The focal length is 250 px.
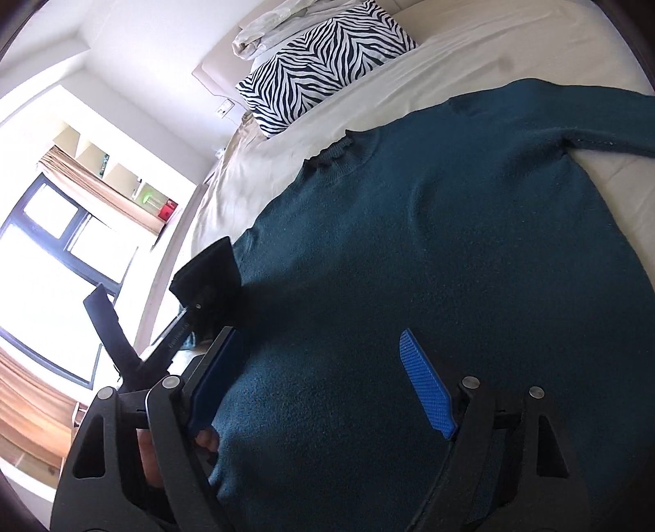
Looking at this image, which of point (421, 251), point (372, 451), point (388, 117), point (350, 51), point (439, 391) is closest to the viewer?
point (439, 391)

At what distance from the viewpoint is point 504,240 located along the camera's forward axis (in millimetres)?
154

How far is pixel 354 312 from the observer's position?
0.729ft

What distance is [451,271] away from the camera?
177 mm

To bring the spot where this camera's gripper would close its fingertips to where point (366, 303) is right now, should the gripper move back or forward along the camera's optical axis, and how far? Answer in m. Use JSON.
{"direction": "forward", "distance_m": 0.088}

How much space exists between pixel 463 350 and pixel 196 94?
91.65 inches

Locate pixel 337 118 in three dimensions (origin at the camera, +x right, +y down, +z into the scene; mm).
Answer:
(39, -307, 474)

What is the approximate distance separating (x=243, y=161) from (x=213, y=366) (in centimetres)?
83.9

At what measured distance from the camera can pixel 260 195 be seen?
0.518 metres

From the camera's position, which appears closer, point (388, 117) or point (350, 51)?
point (388, 117)

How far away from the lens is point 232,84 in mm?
1412

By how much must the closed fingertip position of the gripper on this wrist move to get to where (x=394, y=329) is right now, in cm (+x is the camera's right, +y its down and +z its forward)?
(5.7, 1.6, 5.8)

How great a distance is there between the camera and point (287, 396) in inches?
8.64

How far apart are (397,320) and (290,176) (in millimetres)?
363

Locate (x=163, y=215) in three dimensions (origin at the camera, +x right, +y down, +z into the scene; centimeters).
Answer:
(-157.3, -47.2, 217.4)

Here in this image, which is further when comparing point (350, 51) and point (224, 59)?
point (224, 59)

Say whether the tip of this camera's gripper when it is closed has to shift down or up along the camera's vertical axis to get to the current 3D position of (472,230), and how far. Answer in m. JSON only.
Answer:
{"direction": "up", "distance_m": 0.063}

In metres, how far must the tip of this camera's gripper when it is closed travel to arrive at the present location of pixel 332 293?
0.122

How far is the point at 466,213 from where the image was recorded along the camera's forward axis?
0.188 m

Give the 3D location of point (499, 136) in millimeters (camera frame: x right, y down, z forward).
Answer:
(187, -132, 189)

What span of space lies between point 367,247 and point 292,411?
0.578 feet

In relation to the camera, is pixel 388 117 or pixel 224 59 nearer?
pixel 388 117

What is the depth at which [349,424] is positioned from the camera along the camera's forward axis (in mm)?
168

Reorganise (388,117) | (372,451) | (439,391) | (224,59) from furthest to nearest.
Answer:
(224,59) > (388,117) > (372,451) > (439,391)

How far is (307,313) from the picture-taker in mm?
259

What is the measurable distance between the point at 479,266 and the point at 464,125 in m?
0.186

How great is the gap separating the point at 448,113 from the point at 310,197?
0.237 m
